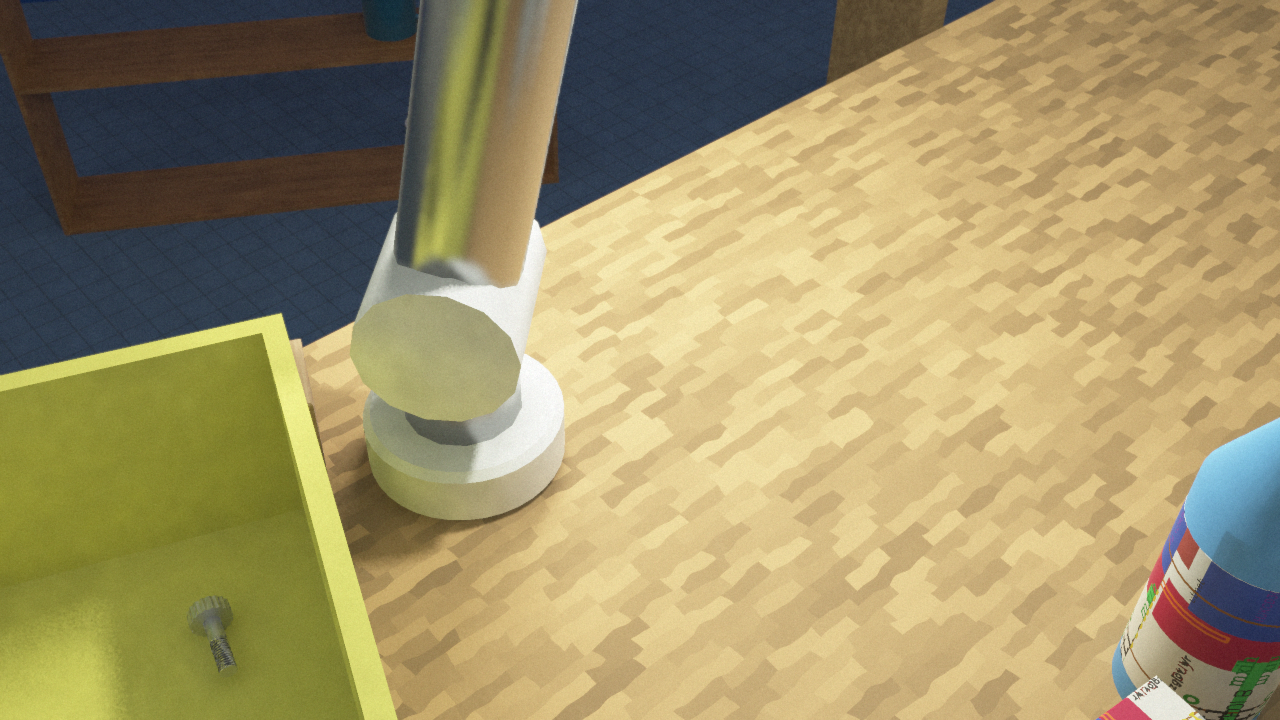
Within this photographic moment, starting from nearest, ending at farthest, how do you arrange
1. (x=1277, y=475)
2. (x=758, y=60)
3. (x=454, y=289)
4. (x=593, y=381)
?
(x=1277, y=475) → (x=454, y=289) → (x=593, y=381) → (x=758, y=60)

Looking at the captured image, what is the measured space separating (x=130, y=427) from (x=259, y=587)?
97 mm

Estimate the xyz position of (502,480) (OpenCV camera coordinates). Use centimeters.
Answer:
(-6.7, 5.9, 62.6)

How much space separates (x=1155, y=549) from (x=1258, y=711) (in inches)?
4.16

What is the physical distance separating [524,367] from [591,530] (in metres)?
0.095

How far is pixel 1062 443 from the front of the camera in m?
0.690

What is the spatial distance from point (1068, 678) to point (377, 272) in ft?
1.193

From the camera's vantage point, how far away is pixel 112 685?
1.854 feet

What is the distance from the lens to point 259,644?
582 millimetres

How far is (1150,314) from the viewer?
0.771m

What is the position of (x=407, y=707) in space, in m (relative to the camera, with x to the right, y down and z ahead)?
(-0.102, 0.152, 0.564)

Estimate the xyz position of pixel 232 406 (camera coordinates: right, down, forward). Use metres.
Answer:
(-0.185, 0.021, 0.583)

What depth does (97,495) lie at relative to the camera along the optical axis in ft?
1.927

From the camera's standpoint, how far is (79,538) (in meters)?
0.600

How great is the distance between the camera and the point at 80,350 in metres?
2.045

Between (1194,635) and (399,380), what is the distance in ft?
1.166

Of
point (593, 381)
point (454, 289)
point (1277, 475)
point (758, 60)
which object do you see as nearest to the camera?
point (1277, 475)

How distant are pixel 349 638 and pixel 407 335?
0.162 m

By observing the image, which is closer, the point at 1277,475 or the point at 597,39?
the point at 1277,475

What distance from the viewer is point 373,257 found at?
223.5 cm

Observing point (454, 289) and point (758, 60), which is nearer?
point (454, 289)

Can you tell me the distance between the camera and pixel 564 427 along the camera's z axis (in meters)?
0.671

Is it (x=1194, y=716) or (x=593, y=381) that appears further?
(x=593, y=381)
